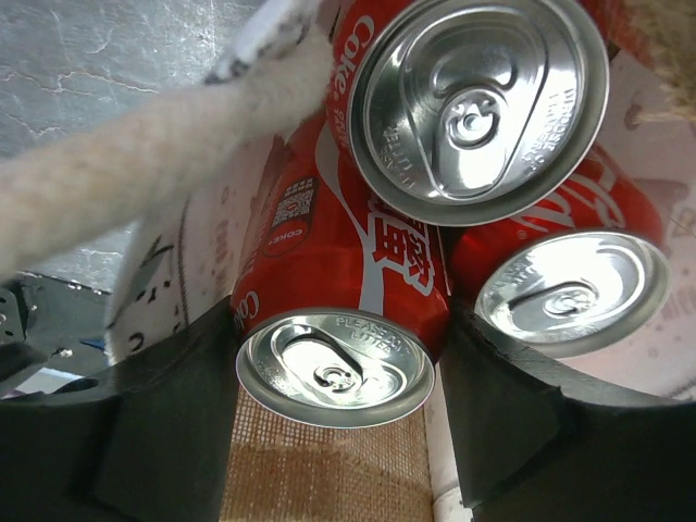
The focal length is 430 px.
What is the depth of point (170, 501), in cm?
8.2
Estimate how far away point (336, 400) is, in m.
0.125
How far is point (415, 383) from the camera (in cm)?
11.8
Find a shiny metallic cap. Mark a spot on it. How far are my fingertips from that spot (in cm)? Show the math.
Where the fingertips would meet: pixel (342, 310), depth ≈ 14.9 cm
Shiny metallic cap: pixel (480, 98), depth ≈ 8.5 cm
Forward = object depth - fingertip depth = 8.5 - 14.9 = -6.4 cm
Right of the fingertips ≈ 2.9 cm
Down from the fingertips ≈ -5.0 cm
Total distance = √(forward² + right² + down²) = √((-6.4)² + 2.9² + (-5.0)²) = 8.6 cm
